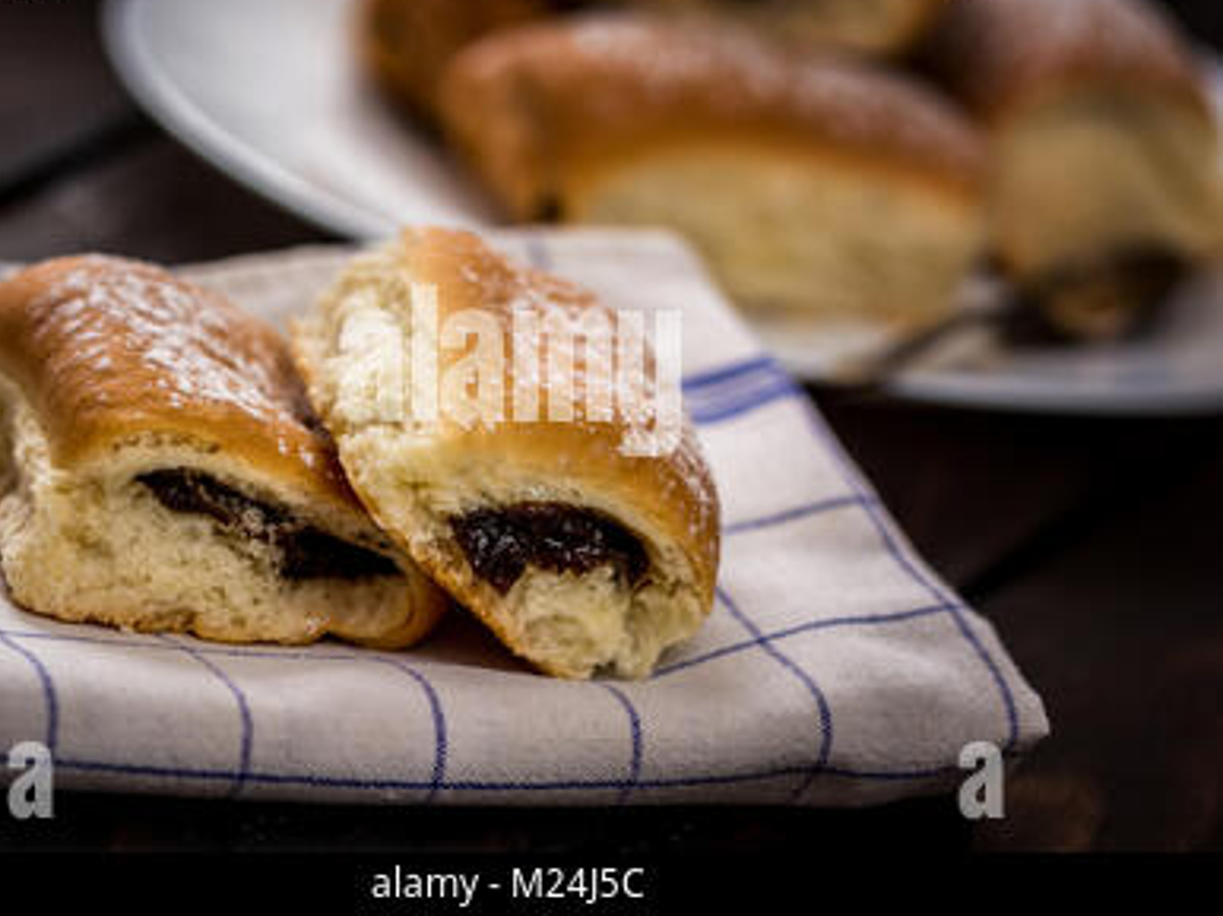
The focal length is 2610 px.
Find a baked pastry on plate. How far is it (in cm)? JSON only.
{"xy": [733, 153], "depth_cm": 52.6}
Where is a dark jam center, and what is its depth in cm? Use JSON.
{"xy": [264, 524], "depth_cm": 36.0}
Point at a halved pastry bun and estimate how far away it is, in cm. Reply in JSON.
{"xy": [166, 467], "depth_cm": 35.5}
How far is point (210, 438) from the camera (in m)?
0.352
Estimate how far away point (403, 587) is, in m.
0.362
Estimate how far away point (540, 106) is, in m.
0.525
